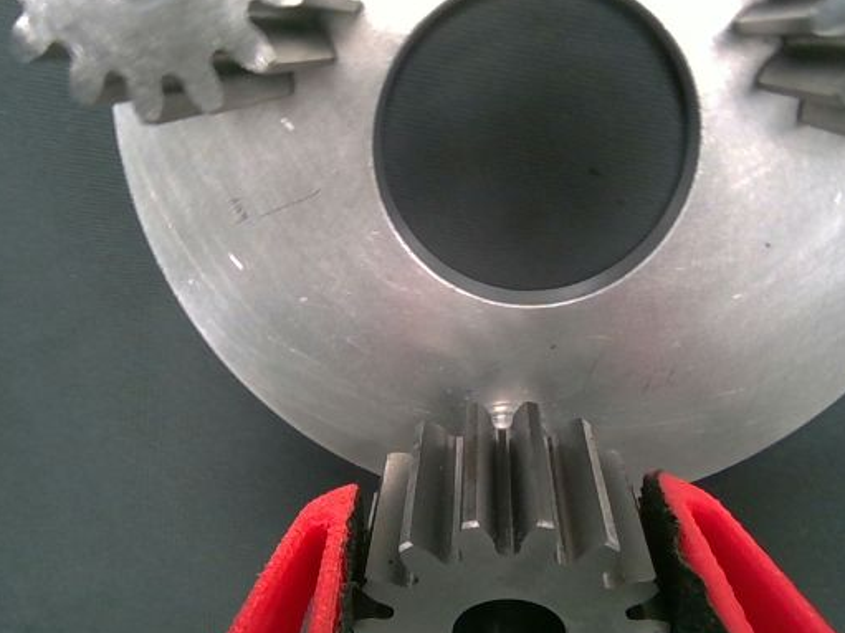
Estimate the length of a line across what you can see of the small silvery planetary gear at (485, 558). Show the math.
Physical size: about 3.7 cm
Edges: (372, 535), (655, 594)
Apparent size = sqrt((655 - 372)^2 + (594 - 535)^2) = 289 px
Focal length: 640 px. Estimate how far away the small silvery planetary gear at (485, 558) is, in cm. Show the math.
Distance = focal length * physical size / apparent size = 640 * 3.7 / 289 = 8.2 cm
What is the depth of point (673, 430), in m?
0.11
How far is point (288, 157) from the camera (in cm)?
9.9
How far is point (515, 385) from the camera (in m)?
0.11
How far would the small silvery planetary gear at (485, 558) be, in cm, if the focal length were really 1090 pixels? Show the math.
Distance = focal length * physical size / apparent size = 1090 * 3.7 / 289 = 14.0 cm
